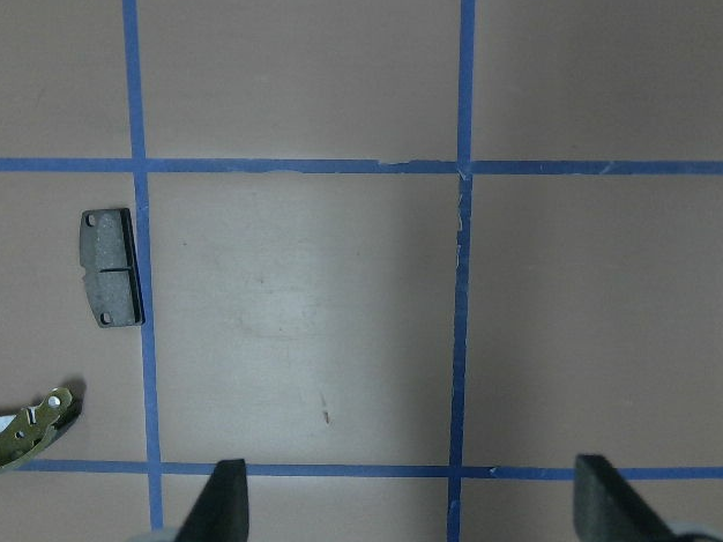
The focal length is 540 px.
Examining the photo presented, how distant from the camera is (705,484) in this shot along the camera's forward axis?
0.423 m

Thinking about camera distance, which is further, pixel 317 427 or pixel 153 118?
pixel 317 427

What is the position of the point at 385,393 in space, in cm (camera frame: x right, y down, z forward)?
(1.9, 9.6, 41.8)

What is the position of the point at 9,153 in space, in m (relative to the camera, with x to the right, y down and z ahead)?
(-0.261, -0.088, 0.400)

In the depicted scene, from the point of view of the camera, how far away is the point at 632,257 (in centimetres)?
39.9

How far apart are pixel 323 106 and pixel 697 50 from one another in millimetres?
269

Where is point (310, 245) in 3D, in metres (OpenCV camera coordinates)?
(-0.039, -0.019, 0.404)

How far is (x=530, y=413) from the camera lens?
16.44 inches

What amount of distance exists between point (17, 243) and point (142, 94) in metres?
0.149

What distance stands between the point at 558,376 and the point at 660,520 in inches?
12.47

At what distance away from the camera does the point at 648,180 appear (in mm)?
392

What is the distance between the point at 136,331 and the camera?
416 millimetres

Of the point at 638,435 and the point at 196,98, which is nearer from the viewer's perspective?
the point at 196,98

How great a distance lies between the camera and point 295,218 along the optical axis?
401mm

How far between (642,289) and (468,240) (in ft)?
0.451

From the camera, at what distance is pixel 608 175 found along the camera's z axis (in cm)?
39.2

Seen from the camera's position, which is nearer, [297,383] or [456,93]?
[456,93]

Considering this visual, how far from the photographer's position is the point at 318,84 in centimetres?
38.8

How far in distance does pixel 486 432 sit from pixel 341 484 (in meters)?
0.124

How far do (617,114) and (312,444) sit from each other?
0.338 metres

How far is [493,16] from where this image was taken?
0.379 metres
